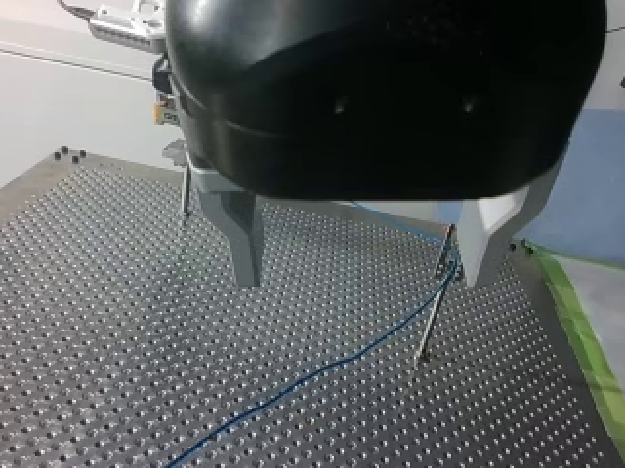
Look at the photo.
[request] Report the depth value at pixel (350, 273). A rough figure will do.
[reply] 0.81 metres
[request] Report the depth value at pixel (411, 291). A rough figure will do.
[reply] 0.80 metres
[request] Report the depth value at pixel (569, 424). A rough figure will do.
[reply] 0.61 metres
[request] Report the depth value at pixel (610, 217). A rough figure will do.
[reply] 1.19 metres
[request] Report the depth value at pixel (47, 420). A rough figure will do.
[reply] 0.49 metres
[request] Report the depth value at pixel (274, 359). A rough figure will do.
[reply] 0.62 metres
